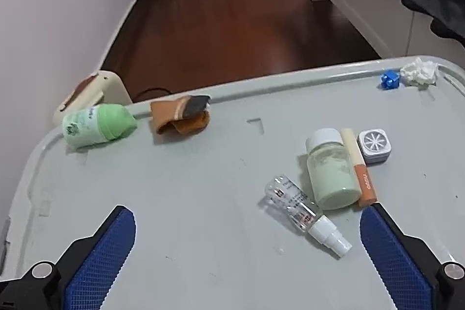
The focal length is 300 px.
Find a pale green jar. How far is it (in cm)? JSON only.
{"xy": [330, 170], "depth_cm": 25.0}
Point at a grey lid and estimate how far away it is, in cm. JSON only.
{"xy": [198, 276], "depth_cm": 23.4}
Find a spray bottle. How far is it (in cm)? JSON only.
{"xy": [305, 215], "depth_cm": 24.1}
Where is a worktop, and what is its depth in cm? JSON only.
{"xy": [198, 299], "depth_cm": 21.8}
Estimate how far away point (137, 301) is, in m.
0.22
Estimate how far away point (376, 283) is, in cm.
20.6
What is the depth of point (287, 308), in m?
0.20
